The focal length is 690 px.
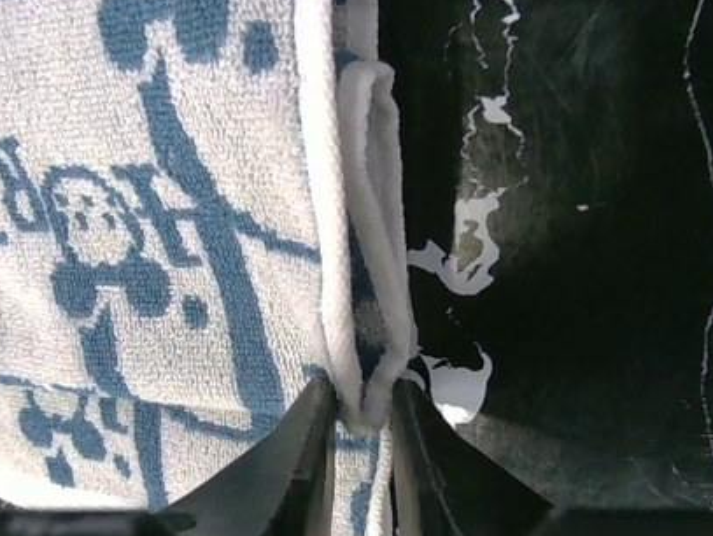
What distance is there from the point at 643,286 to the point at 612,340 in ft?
0.041

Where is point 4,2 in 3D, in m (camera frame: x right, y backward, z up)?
(-0.071, -0.141, 0.053)

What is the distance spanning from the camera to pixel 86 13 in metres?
0.133

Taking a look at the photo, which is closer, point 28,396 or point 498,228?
point 498,228

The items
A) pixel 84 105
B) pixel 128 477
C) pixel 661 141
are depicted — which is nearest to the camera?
pixel 661 141

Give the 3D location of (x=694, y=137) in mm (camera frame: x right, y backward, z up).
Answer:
(57, -115, 22)

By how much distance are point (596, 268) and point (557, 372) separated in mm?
23

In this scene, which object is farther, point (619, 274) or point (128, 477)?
point (128, 477)

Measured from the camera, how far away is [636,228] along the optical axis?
0.404 ft

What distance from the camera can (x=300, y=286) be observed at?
13.4 cm

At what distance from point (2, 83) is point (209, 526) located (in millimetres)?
116

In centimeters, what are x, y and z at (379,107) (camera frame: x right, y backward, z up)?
(0.4, -12.9, 3.0)

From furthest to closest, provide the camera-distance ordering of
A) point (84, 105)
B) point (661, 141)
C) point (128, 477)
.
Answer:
1. point (128, 477)
2. point (84, 105)
3. point (661, 141)

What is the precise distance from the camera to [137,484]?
0.186m

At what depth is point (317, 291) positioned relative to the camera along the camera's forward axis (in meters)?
0.132

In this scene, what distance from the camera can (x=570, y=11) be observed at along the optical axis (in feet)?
0.388

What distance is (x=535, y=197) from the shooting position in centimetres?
13.0

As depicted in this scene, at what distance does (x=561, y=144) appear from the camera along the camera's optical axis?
125 millimetres

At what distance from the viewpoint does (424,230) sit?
14.2cm

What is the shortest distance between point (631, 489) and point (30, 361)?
0.486ft

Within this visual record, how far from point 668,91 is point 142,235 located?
0.347 feet

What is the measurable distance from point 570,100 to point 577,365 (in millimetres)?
51

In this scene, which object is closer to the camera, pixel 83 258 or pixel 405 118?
pixel 405 118
